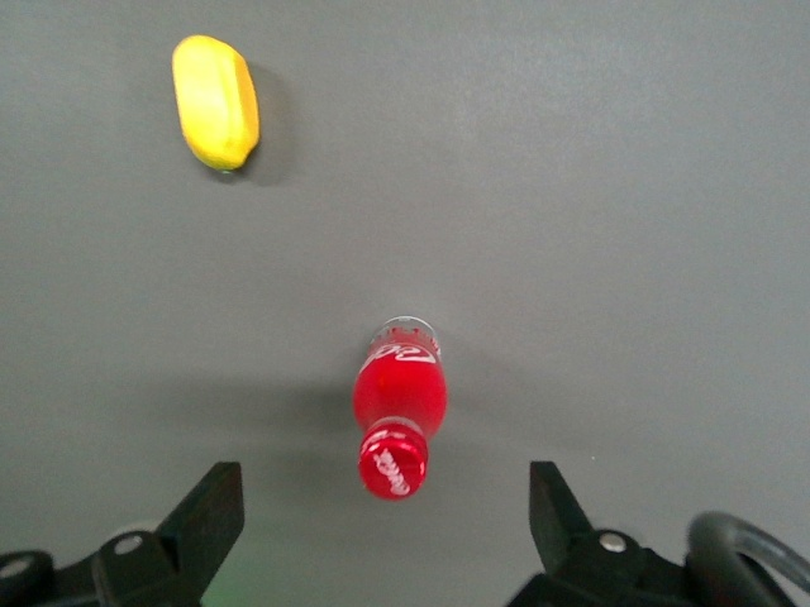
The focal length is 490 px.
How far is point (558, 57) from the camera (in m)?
0.335
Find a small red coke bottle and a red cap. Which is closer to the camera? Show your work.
Small red coke bottle: at (400, 388), depth ≈ 23.3 cm
Red cap: at (392, 464), depth ≈ 18.5 cm
Depths: 18.5 < 23.3
Closer to the camera: red cap
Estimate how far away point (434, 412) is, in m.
0.235
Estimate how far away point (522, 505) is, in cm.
38.9
